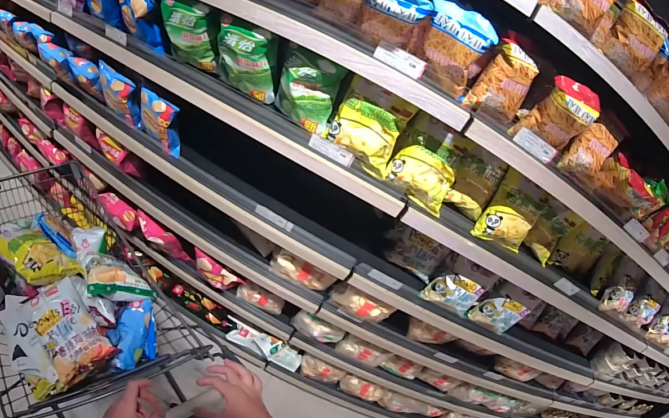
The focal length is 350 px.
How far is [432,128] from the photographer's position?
2.304 feet

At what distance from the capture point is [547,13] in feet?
1.45

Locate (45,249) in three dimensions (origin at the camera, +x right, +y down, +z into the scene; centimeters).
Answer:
(-62.3, 12.1, 56.9)

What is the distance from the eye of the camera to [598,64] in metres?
0.45

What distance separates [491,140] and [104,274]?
2.783ft

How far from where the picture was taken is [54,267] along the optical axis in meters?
0.57

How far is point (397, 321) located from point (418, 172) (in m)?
0.58

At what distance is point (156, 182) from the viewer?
1.04 metres

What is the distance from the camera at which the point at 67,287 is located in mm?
572

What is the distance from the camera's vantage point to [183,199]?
41.74 inches

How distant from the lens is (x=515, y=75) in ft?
1.79

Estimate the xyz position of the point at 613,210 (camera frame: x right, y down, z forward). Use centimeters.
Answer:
(64.0, 3.8, 60.7)

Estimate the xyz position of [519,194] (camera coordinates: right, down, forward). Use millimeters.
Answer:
(436, -18, 738)

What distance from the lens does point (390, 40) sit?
562 millimetres
